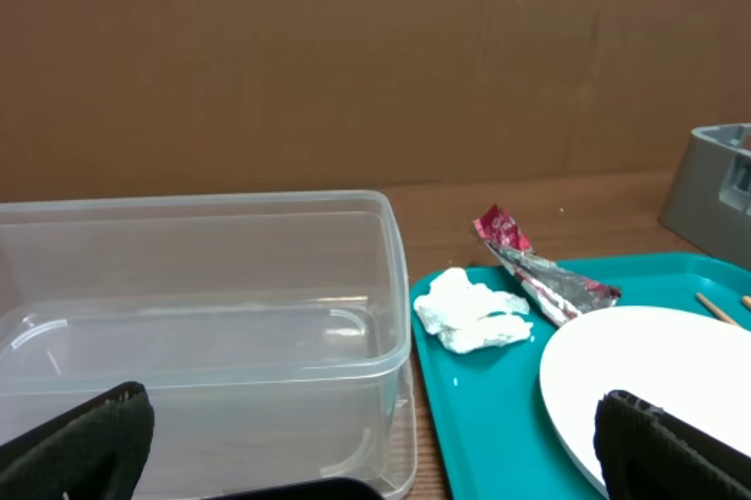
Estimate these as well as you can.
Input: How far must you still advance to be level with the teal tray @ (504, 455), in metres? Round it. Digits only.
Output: 0.12
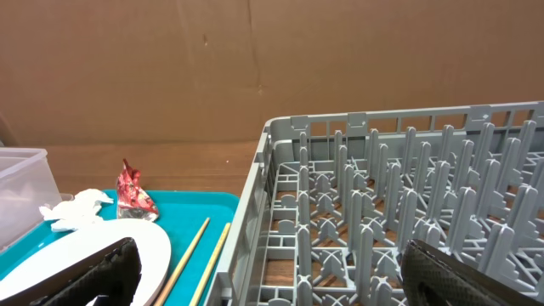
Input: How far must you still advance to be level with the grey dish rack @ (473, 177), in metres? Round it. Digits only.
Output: 0.26
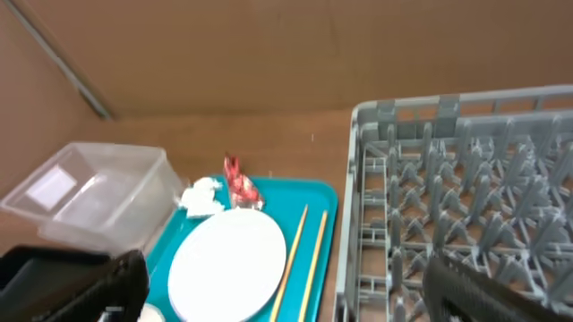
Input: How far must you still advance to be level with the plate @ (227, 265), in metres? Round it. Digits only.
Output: 0.27
